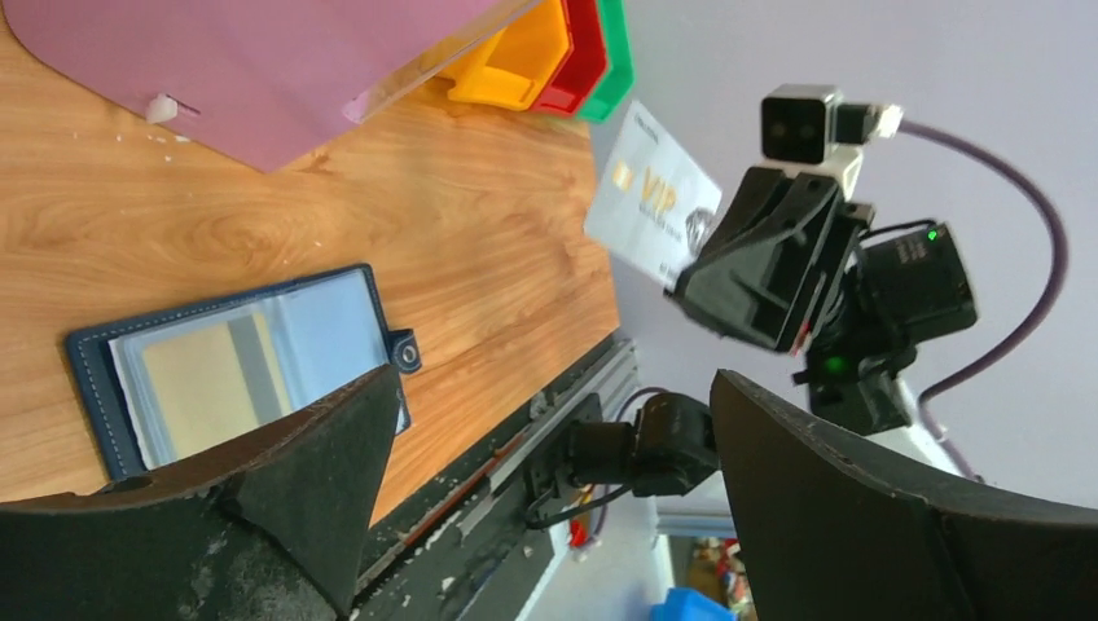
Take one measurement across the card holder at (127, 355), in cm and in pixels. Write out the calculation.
True size ≈ 15.0 cm
Edge pixels: (86, 409), (381, 306)
Size in pixels = √((381 − 86)² + (409 − 306)²) = 312 px
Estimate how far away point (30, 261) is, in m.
0.183
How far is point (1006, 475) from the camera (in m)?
0.717
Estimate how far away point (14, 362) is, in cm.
17.8
